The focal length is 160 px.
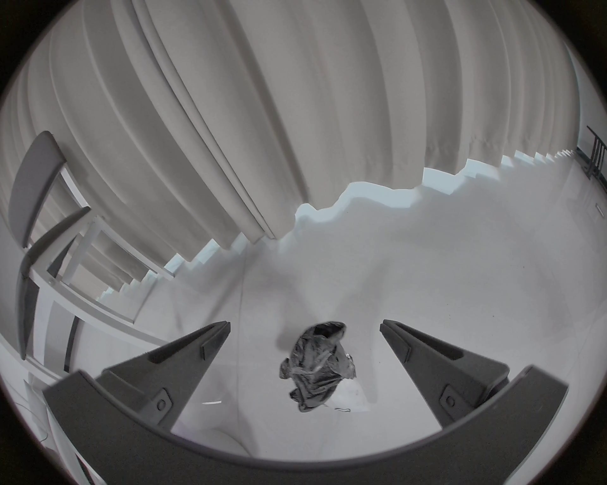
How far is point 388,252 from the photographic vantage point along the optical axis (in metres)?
0.347

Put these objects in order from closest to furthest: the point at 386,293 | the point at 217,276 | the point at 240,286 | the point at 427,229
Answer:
the point at 386,293 → the point at 427,229 → the point at 240,286 → the point at 217,276

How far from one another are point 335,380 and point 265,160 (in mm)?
399

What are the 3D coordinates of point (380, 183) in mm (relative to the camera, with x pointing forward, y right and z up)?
(440, 231, 175)

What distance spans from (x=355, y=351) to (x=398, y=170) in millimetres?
431

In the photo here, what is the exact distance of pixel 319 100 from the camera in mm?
280

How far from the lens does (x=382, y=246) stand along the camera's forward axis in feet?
1.189

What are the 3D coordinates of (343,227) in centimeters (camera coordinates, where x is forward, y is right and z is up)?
(44.1, 11.3, 4.2)

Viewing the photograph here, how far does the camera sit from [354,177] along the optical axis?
0.474 metres

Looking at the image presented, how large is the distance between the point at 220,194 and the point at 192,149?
0.122 m

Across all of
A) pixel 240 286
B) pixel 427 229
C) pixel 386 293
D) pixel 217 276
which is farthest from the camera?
pixel 217 276

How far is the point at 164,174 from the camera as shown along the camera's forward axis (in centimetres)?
30.7

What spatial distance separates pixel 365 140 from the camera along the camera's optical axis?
37.2 centimetres

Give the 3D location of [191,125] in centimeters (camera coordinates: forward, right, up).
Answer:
(24.3, -22.3, 23.5)

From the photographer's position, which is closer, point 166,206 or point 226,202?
point 226,202

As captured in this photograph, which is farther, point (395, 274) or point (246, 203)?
point (246, 203)

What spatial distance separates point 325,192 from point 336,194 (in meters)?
0.039

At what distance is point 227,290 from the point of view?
1.425ft

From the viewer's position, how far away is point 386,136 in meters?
0.326

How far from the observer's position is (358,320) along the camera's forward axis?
28.0 cm

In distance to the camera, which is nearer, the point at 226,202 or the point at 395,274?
the point at 395,274

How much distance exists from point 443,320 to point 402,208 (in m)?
0.307

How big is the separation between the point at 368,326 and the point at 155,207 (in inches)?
26.06
